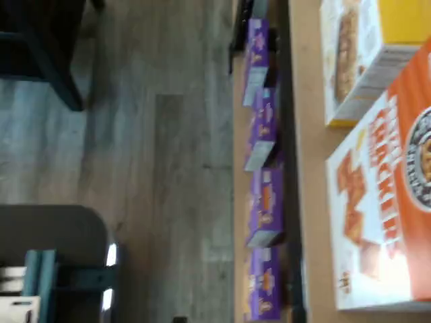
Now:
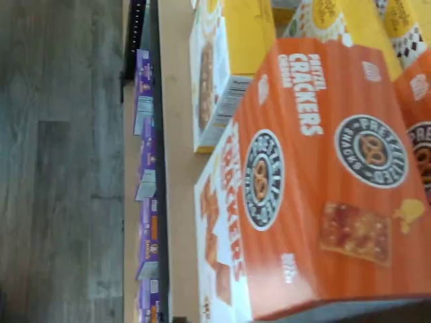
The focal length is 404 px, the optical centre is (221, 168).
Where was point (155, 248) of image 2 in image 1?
[267, 218]
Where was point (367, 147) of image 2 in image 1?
out of view
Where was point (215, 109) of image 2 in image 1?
[358, 80]
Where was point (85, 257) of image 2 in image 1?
[199, 222]
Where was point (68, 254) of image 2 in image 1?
[183, 219]
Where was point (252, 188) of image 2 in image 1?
[417, 167]
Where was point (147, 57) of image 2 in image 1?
[259, 26]
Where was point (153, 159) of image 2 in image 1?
[266, 130]
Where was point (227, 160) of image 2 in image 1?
[378, 135]
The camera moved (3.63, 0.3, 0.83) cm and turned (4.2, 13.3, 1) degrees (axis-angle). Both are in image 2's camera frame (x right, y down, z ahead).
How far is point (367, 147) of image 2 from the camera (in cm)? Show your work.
Same point in image 1: out of view, so can't triangulate
Depth ≈ 20.3 cm
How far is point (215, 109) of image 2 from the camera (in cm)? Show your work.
Same point in image 1: (358, 80)
Lens distortion: small
Without the rotation = (358, 80) rotated by (-4.2, -13.3, -1) degrees = (257, 113)
Parallax in x = 257 - 215 = 42 px
Pixels from centre = 257 - 221 = 36 px
Depth = (focal length · move right - pixels from centre · move ahead) / parallax = (404 · 3.63 - 36 · 0.83) / 42 = (1466.52 - 29.88) / 42 = 1436.64 / 42 = 34.2 cm
